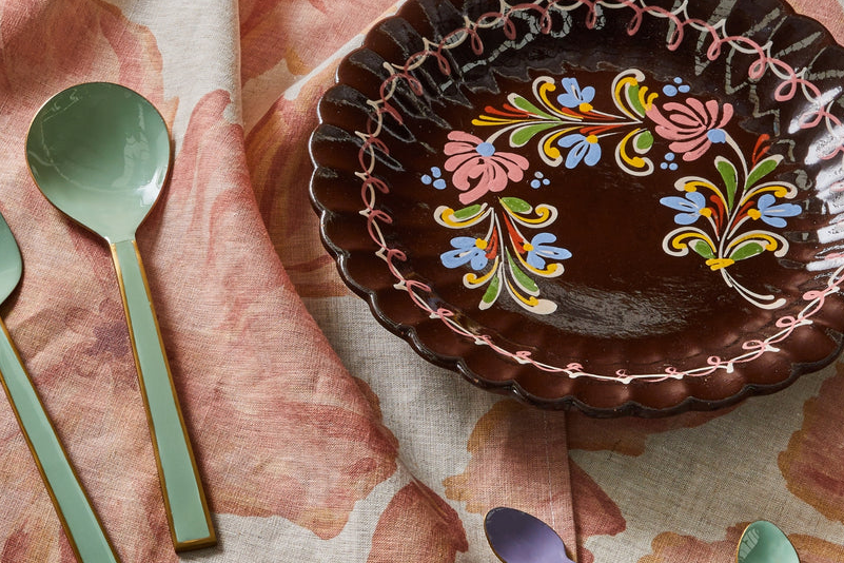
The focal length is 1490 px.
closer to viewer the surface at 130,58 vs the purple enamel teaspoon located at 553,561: The purple enamel teaspoon located at 553,561
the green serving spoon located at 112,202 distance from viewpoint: 78 cm
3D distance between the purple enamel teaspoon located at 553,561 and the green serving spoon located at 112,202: 29 cm
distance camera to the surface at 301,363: 73 cm
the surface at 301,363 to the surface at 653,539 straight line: 19 cm
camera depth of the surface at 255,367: 73 cm
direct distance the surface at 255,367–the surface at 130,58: 22 cm
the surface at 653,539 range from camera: 72 cm
